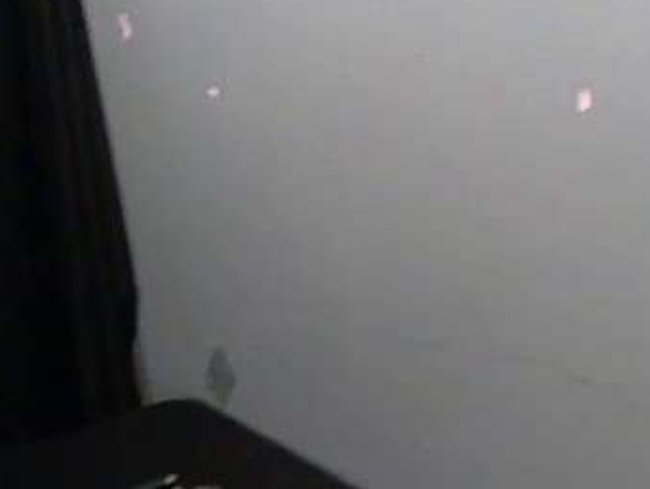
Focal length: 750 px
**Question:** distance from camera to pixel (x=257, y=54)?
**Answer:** 706 millimetres

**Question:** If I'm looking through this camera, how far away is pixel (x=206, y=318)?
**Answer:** 880 millimetres

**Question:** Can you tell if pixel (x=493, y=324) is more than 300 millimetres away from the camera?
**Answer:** Yes

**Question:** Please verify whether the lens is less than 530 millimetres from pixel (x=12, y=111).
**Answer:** No

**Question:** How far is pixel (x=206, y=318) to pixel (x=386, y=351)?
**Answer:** 308 millimetres

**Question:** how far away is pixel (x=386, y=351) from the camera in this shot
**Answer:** 638 millimetres

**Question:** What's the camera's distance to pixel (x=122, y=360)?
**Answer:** 1028 millimetres

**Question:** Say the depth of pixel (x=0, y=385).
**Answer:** 966 millimetres

